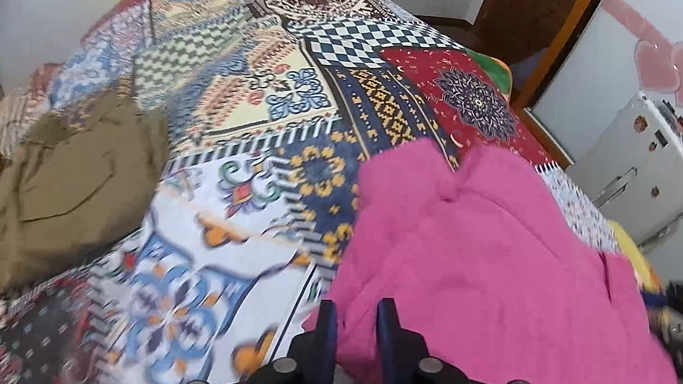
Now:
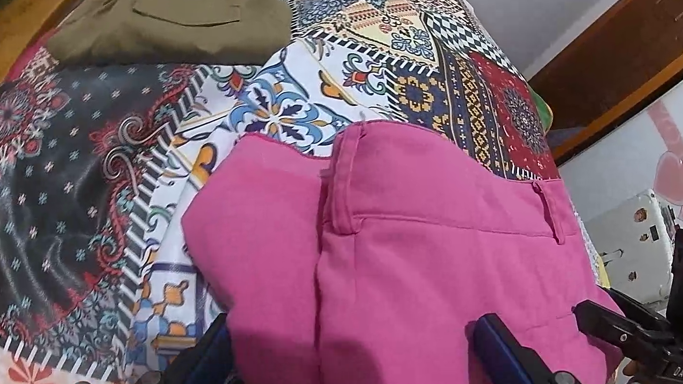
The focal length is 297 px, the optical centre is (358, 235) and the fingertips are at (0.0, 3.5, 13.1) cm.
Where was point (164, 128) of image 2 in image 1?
[97, 353]
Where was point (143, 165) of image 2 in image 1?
out of view
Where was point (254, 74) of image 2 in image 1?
[138, 254]
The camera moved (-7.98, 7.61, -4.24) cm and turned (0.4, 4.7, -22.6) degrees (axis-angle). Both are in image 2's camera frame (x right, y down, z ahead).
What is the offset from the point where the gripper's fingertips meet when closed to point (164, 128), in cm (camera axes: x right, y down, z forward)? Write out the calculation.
Same point in image 1: (97, 353)
Lens distortion: too large to triangulate
Depth ≈ 15.6 cm
Right of the camera ≈ -12.9 cm
Down from the camera ≈ -7.1 cm
Offset = (right, down, depth) - fingertips = (-12.9, -7.1, 15.6) - (0.0, 3.5, 13.1) = (-12.9, -10.6, 2.5) cm
Between the fingers? no
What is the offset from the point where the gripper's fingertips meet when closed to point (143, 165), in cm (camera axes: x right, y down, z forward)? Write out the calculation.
Same point in image 1: out of view, so can't triangulate
Depth ≈ 14.2 cm
Right of the camera ≈ -13.1 cm
Down from the camera ≈ -4.3 cm
Offset = (right, down, depth) - fingertips = (-13.1, -4.3, 14.2) - (0.0, 3.5, 13.1) = (-13.1, -7.8, 1.1) cm
Between the fingers? no
